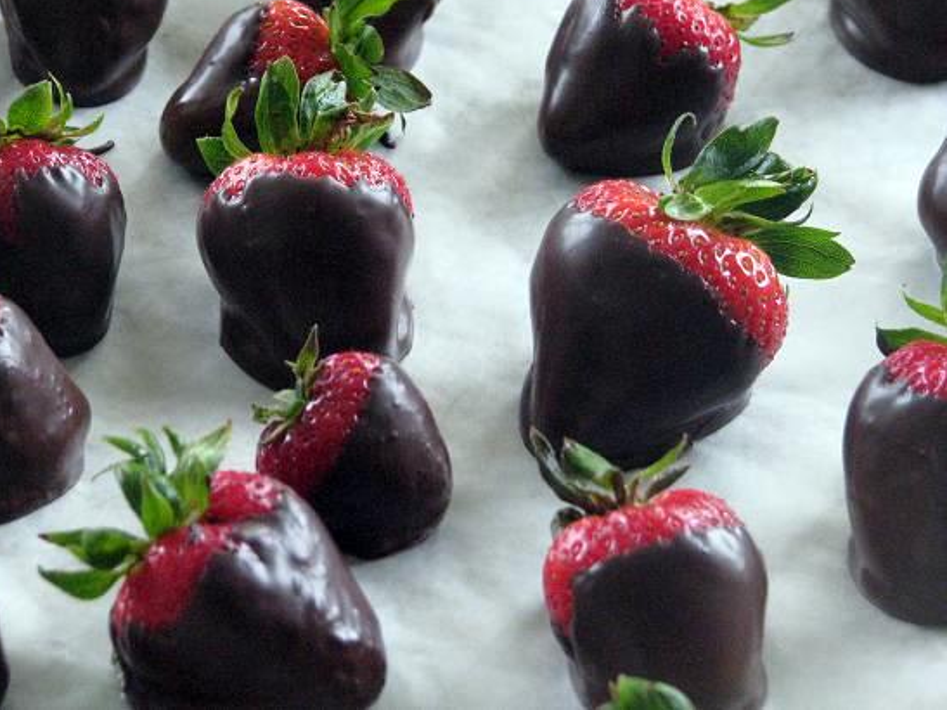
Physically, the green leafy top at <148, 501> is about 3.4 centimetres in length.
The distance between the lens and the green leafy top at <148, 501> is 45.8 centimetres.
